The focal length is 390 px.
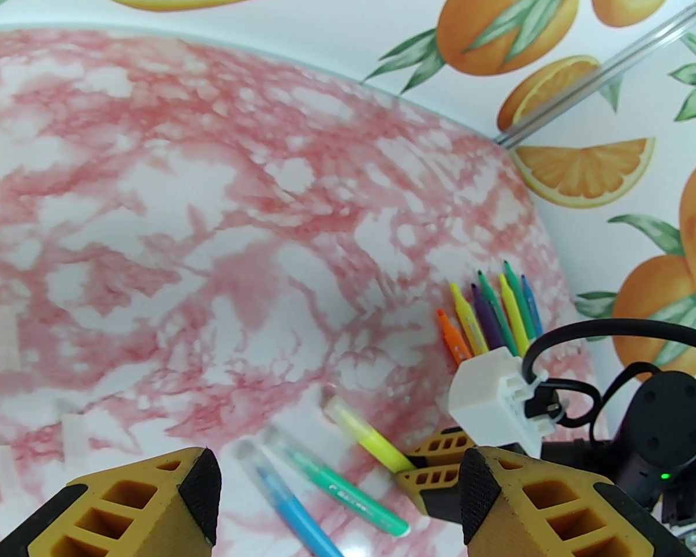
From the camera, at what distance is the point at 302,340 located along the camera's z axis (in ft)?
0.91

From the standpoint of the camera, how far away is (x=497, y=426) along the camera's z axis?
0.18 meters

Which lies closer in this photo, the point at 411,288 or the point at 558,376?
the point at 411,288

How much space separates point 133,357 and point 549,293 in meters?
0.63

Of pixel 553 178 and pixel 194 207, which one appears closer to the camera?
pixel 194 207

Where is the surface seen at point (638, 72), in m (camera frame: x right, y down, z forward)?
(0.609, -0.423, 0.537)

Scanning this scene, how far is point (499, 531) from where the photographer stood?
0.07 m

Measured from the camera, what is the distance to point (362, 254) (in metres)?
0.35

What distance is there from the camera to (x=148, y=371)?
0.20 meters

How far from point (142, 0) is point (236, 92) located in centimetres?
16.0

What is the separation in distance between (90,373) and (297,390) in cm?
13.7

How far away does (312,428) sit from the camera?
0.833 ft

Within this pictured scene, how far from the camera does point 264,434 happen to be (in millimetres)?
230

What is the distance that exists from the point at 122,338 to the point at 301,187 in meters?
0.20

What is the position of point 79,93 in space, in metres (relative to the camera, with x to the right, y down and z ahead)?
(-0.212, -0.148, 0.227)

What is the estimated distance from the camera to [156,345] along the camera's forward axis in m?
0.21

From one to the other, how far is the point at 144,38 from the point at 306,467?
0.40m

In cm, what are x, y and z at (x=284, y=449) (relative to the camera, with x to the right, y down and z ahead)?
(-4.0, 11.0, 23.5)

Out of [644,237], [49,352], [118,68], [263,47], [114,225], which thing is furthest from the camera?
[644,237]

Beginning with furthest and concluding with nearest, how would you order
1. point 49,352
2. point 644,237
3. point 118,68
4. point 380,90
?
point 644,237, point 380,90, point 118,68, point 49,352

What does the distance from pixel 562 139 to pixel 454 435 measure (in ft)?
2.35

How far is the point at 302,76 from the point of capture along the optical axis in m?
0.41

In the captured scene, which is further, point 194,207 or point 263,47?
point 263,47
